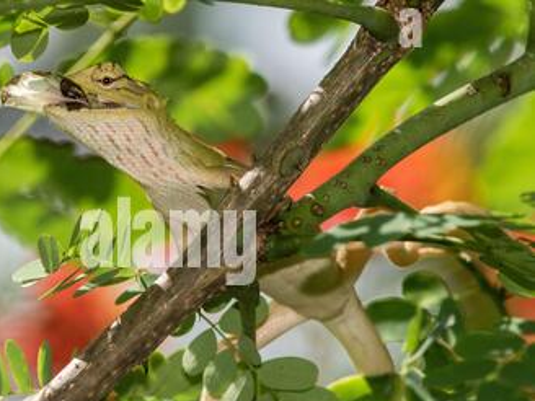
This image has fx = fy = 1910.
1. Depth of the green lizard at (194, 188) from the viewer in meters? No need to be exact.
0.50
